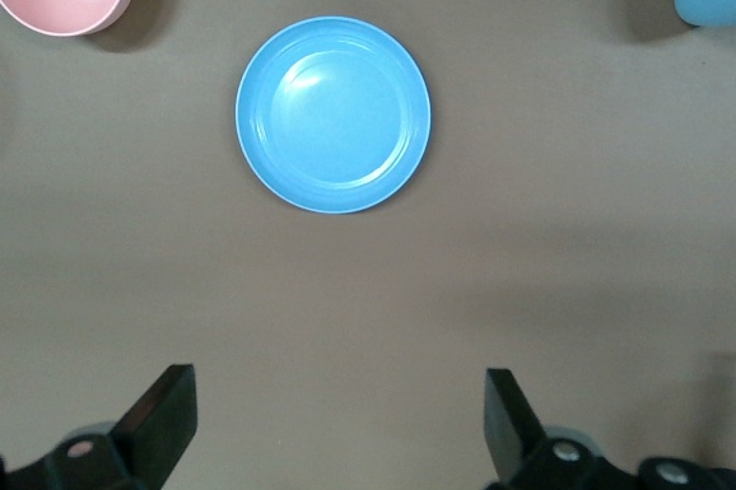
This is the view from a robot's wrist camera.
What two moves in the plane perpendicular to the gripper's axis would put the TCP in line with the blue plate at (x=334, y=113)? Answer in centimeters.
Shift 3.1 cm left and 10.9 cm up.
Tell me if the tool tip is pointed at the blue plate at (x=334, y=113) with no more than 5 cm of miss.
Nope
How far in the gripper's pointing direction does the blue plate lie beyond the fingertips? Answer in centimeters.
37.1 cm along the approach axis.
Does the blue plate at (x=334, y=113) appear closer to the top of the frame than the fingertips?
Yep.
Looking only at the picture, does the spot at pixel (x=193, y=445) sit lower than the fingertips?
Yep.
